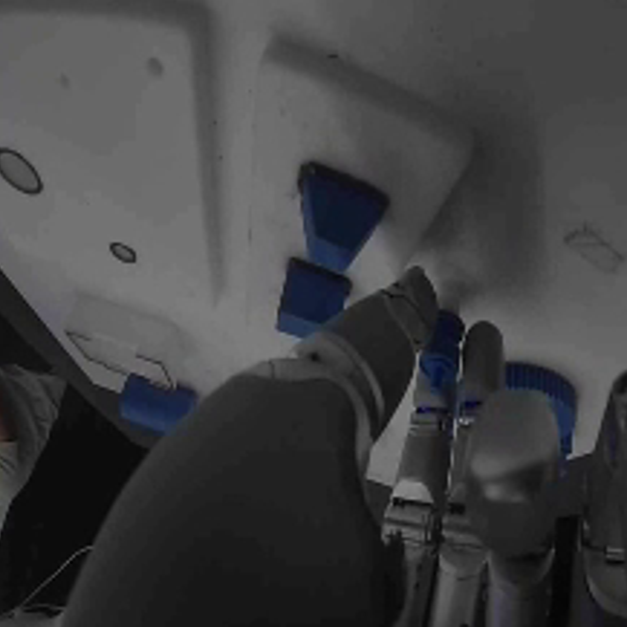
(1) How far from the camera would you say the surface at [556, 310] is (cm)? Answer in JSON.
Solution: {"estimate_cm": 12.4}
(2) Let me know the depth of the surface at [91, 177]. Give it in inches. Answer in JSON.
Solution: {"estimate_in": 5.0}
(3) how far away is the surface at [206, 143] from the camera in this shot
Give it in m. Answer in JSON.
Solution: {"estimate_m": 0.111}
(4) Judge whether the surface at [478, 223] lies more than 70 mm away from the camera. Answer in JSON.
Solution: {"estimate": true}
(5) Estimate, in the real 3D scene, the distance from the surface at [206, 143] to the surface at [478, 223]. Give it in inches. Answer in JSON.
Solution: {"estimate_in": 3.2}
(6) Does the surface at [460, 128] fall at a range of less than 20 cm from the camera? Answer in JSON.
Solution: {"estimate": true}
